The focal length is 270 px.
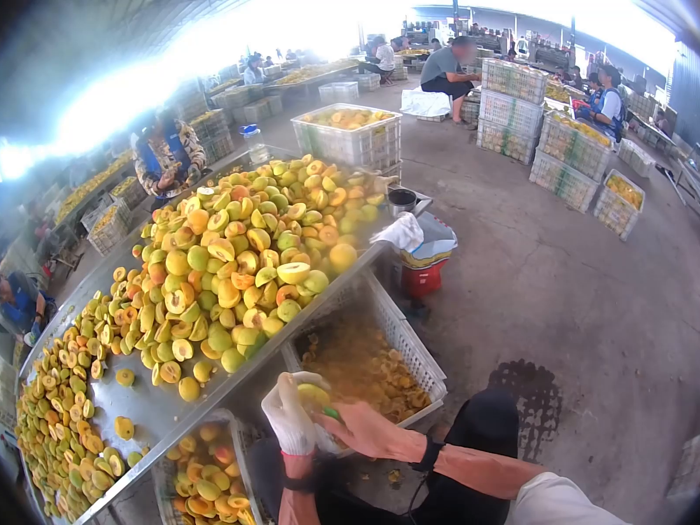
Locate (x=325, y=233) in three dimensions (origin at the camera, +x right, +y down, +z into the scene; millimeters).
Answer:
(-75, -87, 814)

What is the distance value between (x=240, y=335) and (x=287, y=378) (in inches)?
11.24

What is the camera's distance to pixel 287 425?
0.309 metres

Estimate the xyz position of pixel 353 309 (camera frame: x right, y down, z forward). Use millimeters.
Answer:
(13, 198, 1129)

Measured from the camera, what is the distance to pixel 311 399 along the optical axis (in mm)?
348

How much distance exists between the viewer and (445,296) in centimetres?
121.1

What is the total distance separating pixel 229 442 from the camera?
0.552m

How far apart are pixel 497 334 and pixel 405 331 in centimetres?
52.3

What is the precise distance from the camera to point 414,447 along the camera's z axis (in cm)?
31.4

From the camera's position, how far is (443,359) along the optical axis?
1.018m

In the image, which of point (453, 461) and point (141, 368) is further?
point (141, 368)

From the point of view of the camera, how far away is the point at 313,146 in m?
1.419

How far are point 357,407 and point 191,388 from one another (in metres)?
0.450

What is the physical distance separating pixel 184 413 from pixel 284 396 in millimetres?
414

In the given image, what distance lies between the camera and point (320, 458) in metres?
0.360

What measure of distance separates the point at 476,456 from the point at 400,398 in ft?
1.708

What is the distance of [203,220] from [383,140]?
3.234 ft

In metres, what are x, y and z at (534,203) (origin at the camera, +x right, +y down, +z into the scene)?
(1.407, -0.462, 1.674)

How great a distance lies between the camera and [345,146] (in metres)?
1.165
